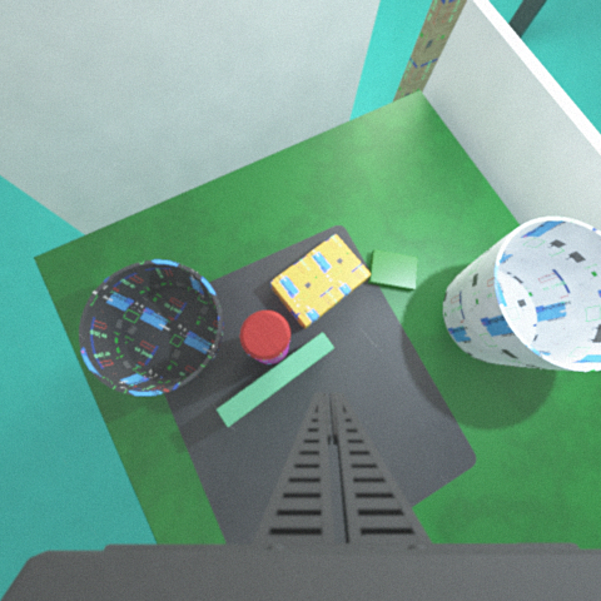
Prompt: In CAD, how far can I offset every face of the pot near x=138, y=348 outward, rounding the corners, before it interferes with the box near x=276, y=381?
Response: approximately 0.045 metres

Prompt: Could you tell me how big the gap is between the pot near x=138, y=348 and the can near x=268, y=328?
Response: approximately 0.031 metres

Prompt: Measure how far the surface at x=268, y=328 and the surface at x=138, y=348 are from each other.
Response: approximately 0.225 metres

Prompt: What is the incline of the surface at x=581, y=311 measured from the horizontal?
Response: approximately 85 degrees

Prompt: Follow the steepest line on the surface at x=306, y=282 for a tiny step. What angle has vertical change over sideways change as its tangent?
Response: approximately 0 degrees

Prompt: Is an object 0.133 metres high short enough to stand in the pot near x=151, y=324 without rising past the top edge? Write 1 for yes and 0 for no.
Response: 0

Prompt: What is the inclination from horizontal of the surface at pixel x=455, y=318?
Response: approximately 83 degrees

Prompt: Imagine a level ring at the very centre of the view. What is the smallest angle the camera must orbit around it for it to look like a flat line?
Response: approximately 76 degrees

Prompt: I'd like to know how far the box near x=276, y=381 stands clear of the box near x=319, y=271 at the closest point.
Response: approximately 0.022 metres

